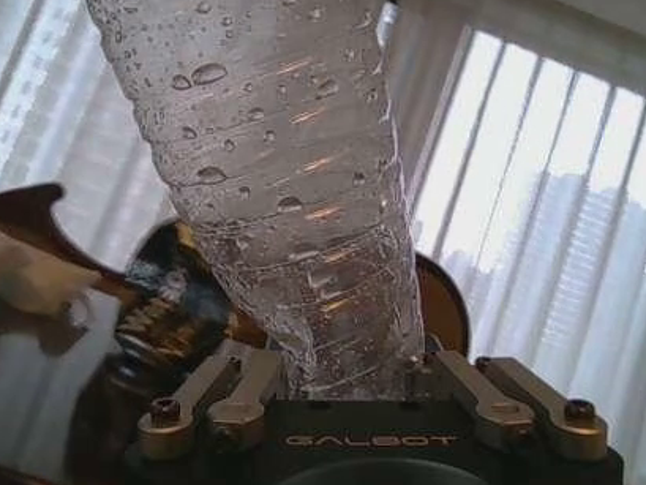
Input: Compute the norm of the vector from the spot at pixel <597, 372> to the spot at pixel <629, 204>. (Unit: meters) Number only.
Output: 0.642
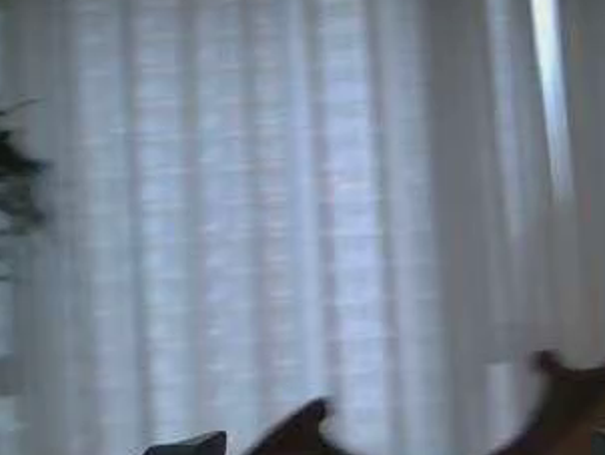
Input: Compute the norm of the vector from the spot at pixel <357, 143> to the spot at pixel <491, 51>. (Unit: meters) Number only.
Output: 0.537
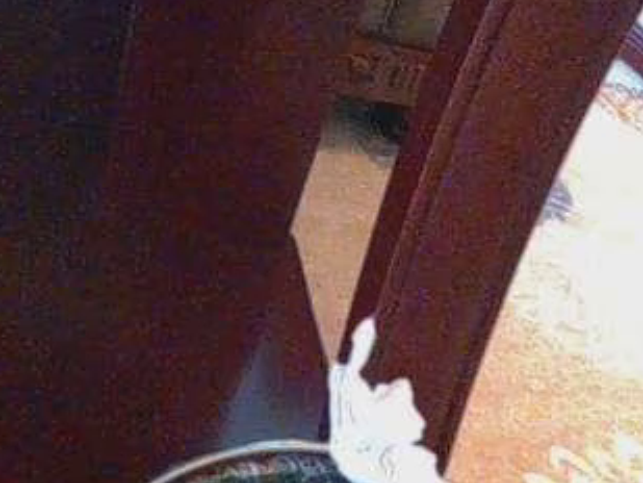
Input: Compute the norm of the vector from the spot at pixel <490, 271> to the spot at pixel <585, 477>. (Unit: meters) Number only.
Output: 0.469
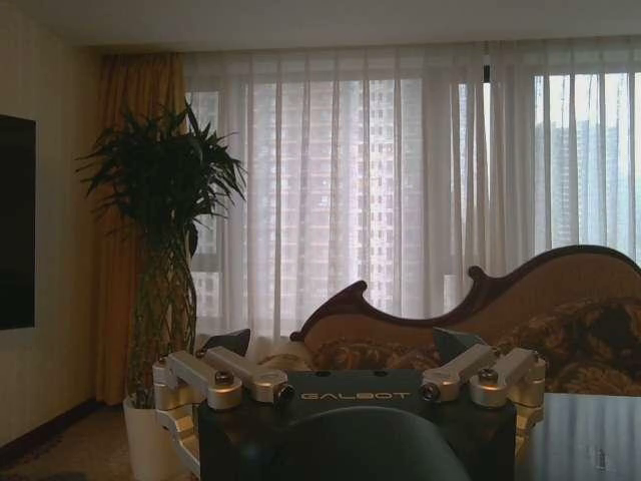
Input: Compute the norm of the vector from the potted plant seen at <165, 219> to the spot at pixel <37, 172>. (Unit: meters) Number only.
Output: 0.860
